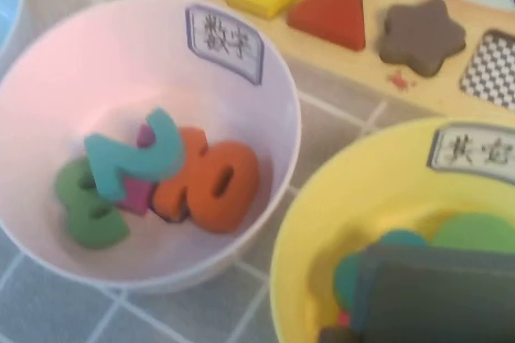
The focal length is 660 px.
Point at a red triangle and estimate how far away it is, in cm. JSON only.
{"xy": [331, 13], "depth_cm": 29.4}
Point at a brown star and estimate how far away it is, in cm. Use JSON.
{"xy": [421, 35], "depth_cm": 28.4}
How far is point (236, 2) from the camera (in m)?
0.307
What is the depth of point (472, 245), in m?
0.245
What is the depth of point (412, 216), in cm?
26.3
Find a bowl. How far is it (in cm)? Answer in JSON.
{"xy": [130, 56], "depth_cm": 29.0}
